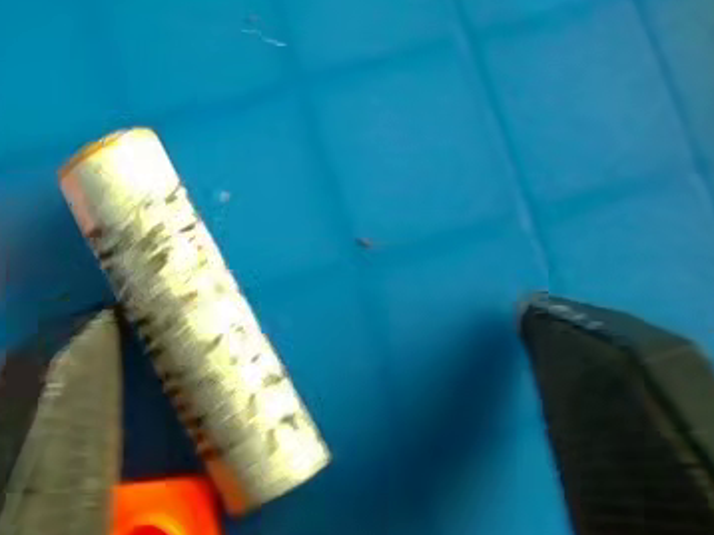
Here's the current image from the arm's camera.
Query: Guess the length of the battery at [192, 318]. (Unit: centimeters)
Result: 4.7 cm
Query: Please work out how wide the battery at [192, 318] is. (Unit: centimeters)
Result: 1.3 cm
